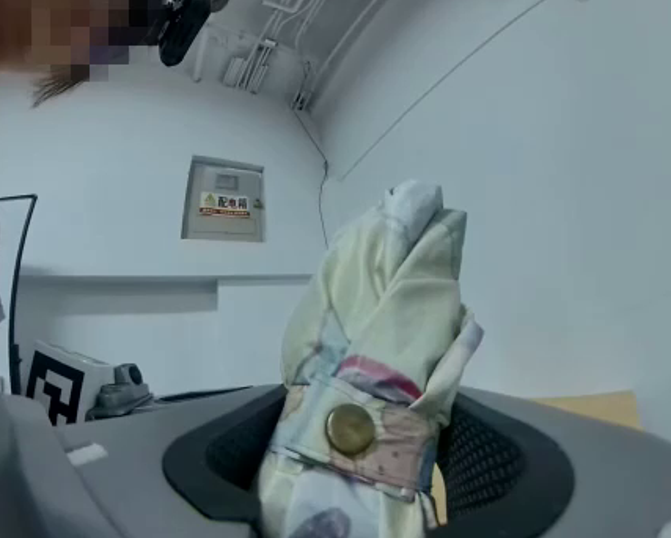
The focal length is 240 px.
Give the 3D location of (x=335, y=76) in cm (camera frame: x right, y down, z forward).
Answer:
(-3.2, -150.1, 155.8)

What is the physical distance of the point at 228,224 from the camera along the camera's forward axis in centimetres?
129.7

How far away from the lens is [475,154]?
773mm

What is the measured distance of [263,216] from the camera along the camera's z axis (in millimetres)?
1411

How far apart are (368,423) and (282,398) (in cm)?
3.6

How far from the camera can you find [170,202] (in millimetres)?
1137

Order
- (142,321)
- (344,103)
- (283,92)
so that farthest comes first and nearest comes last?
(283,92) → (344,103) → (142,321)

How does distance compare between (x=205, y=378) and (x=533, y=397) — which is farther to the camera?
(x=205, y=378)

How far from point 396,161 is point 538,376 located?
1139 mm

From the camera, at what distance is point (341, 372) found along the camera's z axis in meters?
0.073

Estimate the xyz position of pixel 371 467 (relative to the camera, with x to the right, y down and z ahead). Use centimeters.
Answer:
(1.0, 6.2, 6.0)

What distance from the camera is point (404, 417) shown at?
2.66 inches

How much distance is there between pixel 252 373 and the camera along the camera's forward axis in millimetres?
1136

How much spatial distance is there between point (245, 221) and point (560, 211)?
4.803 feet

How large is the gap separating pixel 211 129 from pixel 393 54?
1243 mm

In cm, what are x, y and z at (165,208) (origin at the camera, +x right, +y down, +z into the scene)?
(-90.4, -31.8, 111.6)

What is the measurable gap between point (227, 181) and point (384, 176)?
0.942 meters

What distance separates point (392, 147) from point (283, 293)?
1.011 meters

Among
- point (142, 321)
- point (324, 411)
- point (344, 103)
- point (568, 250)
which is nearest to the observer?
point (324, 411)

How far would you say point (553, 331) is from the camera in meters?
0.541

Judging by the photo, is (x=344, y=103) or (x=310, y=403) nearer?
(x=310, y=403)

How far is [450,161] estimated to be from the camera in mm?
876

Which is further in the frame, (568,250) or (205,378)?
(205,378)
